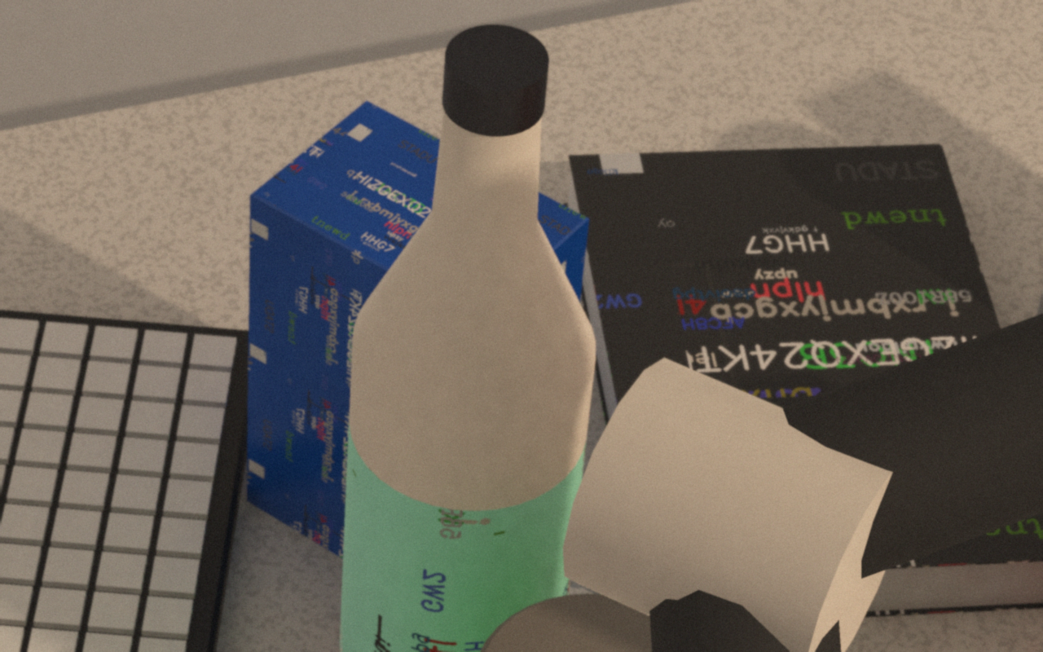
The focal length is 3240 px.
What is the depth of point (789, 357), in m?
1.239
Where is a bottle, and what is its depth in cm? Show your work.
Pixel: (467, 383)
Endpoints: (352, 335), (595, 346)
Size in pixels = sqrt((595 - 352)^2 + (346 - 335)^2) = 243 px
Actual size: about 7.5 cm
Depth = focal length * actual size / size in pixels = 3240 * 7.5 / 243 = 100.0 cm
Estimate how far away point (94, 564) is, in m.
1.159
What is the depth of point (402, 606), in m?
1.044
